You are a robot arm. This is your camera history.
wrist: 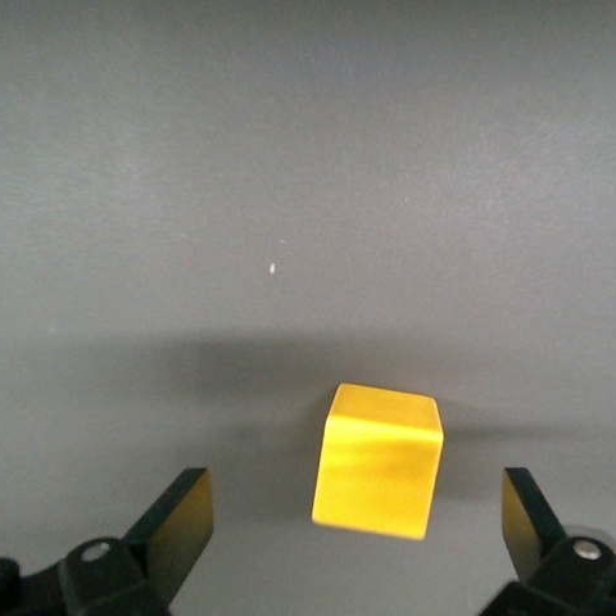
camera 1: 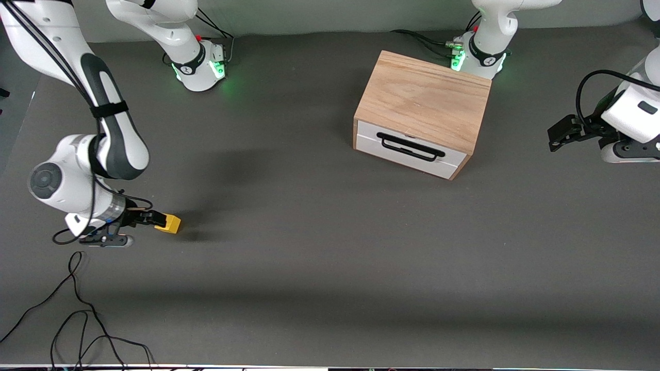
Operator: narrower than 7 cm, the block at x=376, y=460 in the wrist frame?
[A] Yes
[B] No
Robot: [A] Yes
